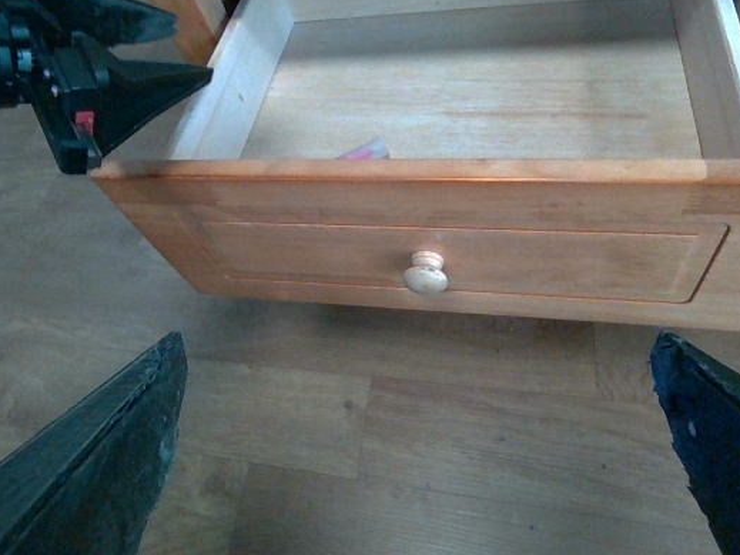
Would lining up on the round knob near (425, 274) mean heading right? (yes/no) Yes
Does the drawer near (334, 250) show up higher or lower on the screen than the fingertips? Higher
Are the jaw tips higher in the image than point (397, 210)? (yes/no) No
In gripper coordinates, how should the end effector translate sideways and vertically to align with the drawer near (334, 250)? Left by 0.026 m; down by 0.118 m
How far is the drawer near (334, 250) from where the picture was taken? Roughly 0.343 m
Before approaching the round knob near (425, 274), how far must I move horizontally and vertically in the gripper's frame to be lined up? Right by 0.026 m; down by 0.115 m
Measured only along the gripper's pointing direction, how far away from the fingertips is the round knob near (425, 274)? Roughly 0.182 m
